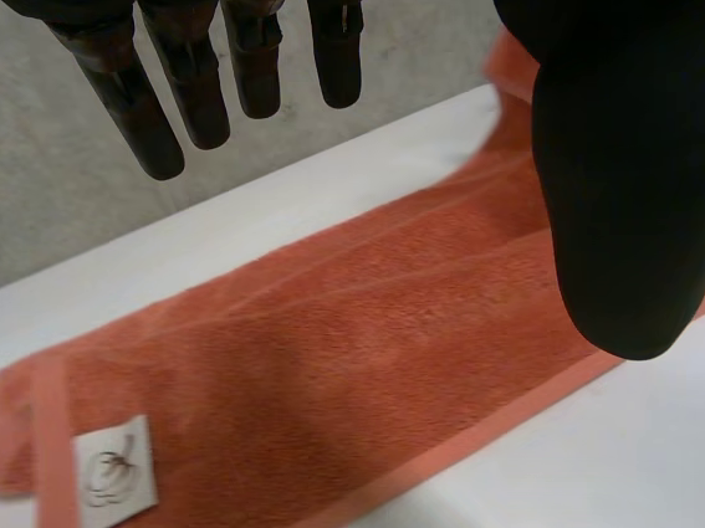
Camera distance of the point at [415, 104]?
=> The point at [415, 104] is at a depth of 856 mm.
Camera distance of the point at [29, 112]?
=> The point at [29, 112] is at a depth of 531 mm.
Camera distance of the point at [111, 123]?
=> The point at [111, 123] is at a depth of 582 mm.
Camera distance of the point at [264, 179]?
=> The point at [264, 179] is at a depth of 689 mm.
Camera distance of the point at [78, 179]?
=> The point at [78, 179] is at a depth of 575 mm.
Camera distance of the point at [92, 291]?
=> The point at [92, 291] is at a depth of 469 mm.
